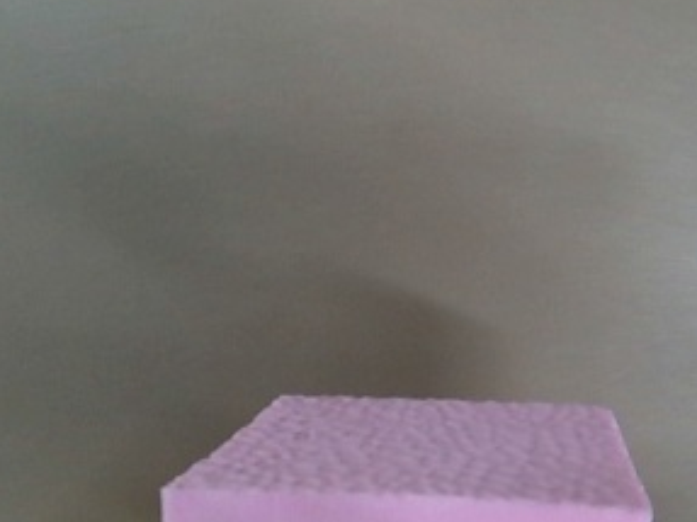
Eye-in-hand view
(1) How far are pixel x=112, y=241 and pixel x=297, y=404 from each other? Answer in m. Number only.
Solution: 0.104
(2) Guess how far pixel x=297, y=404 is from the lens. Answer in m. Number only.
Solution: 0.168
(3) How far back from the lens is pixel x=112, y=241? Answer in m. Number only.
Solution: 0.253
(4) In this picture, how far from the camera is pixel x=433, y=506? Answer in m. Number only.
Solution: 0.109
